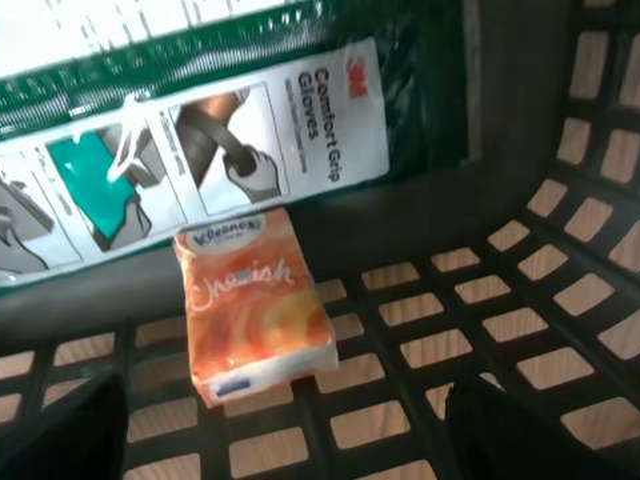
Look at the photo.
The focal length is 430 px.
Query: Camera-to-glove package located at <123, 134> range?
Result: 15.9 centimeters
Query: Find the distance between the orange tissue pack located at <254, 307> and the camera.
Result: 15.5 centimeters
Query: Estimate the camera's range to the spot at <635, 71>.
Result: 17.1 centimeters
